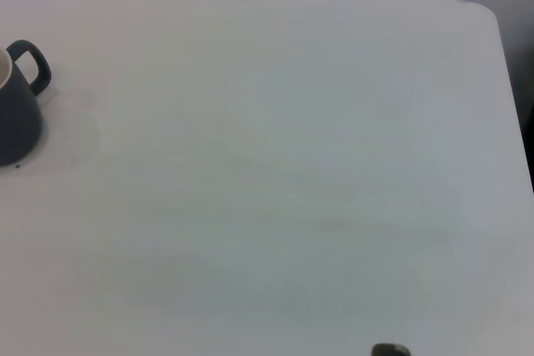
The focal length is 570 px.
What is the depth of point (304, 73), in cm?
63.6
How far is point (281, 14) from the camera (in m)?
0.682
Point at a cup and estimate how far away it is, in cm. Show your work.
Pixel: (16, 118)
Edges: (20, 40), (20, 157)
Size in the image = 157 - 40 = 117 px
Physical size ~ 10.9 cm
Distance from the camera = focal length * physical size / size in the image = 570 * 10.9 / 117 = 53.1 cm
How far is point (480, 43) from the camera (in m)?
0.680
